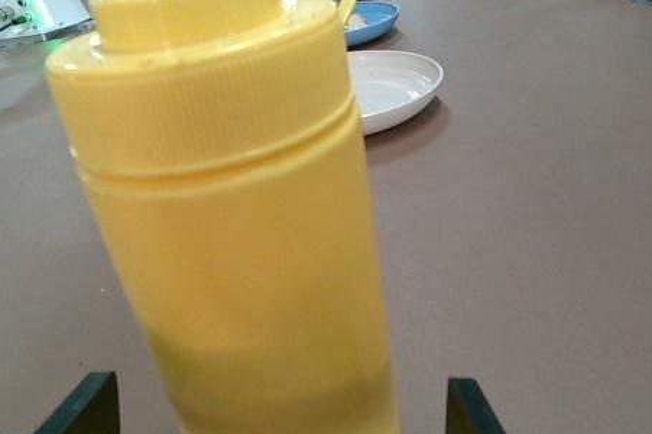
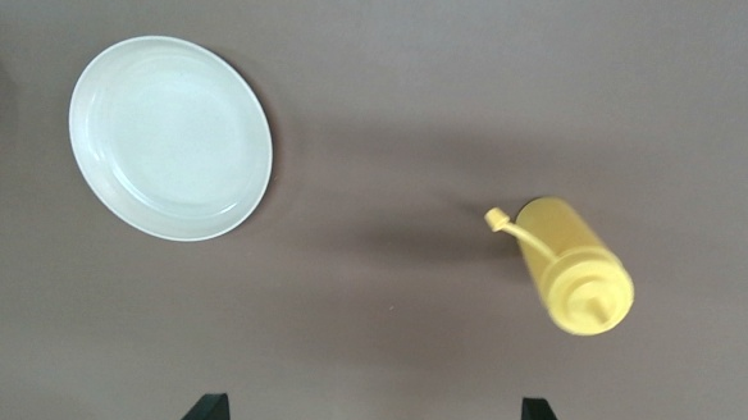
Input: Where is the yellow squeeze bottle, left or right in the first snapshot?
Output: Left
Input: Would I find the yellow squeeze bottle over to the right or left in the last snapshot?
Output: Right
